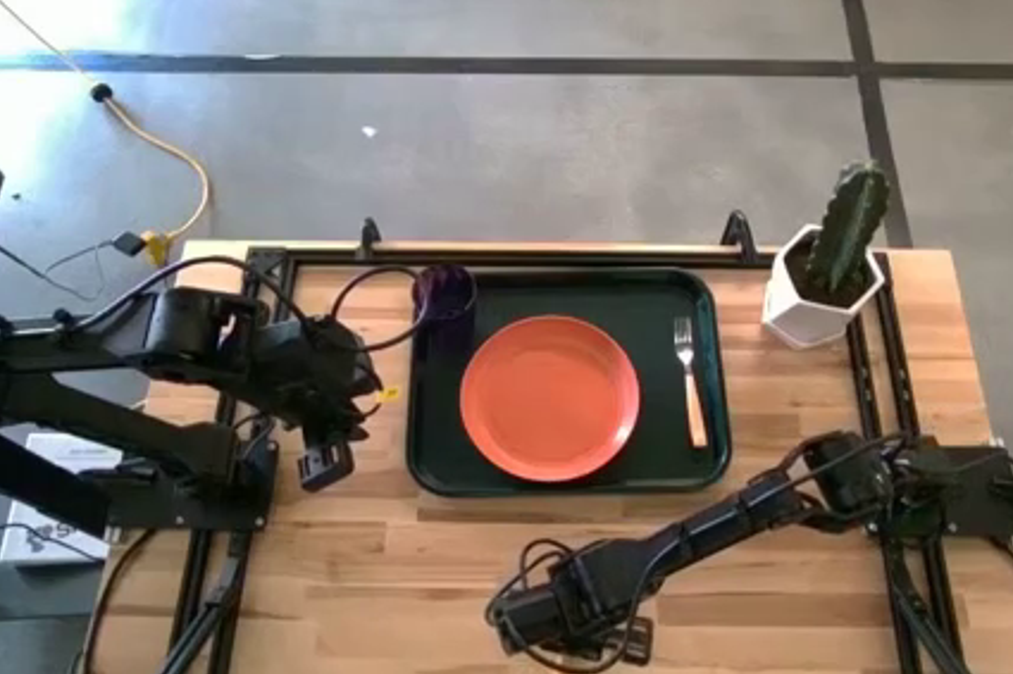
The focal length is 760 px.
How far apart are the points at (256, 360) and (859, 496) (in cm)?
55.6
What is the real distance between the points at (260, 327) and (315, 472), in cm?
15.2
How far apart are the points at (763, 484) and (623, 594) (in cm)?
17.1
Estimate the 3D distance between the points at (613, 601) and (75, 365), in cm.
52.9
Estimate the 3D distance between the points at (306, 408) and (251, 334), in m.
0.11
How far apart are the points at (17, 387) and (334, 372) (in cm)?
33.5
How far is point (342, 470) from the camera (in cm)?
72.7
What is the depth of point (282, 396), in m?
0.71
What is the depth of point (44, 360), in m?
0.64
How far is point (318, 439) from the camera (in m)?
0.75
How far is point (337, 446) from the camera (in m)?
0.73
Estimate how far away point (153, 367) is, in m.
0.61
